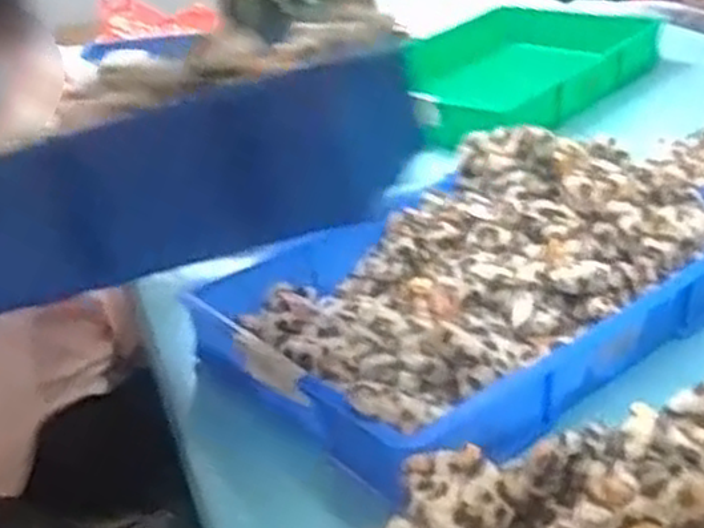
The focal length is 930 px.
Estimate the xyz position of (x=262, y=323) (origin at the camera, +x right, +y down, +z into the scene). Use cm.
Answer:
(-9.1, 6.1, 95.7)

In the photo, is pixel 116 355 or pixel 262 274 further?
pixel 116 355

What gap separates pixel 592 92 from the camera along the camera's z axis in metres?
1.66

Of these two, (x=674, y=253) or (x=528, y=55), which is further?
(x=528, y=55)

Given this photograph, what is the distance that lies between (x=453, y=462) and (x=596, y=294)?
1.093ft

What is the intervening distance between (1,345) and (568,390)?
66.0 cm

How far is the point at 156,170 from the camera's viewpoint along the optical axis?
65.5 cm

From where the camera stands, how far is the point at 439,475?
67.0 centimetres

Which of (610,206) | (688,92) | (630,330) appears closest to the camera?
(630,330)

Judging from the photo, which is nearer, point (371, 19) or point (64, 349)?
point (371, 19)

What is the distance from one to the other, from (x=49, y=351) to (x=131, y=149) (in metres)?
0.55

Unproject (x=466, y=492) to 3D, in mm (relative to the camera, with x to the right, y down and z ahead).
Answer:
(81, 162, 658)

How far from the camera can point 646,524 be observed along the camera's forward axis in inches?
21.22

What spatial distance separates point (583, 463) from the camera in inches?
25.95

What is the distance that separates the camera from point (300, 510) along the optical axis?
815 mm

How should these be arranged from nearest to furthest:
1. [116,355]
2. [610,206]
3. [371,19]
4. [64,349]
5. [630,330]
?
[371,19] < [630,330] < [610,206] < [64,349] < [116,355]

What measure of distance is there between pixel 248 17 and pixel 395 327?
0.49 m

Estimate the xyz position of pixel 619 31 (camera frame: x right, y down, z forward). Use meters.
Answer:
(0.499, -0.435, 1.730)

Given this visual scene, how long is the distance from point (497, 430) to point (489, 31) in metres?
1.12

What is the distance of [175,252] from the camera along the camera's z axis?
0.71 metres

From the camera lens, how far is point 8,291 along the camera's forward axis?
0.69 m

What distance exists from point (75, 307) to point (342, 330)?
1.408 ft

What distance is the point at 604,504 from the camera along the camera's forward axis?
1.790 feet
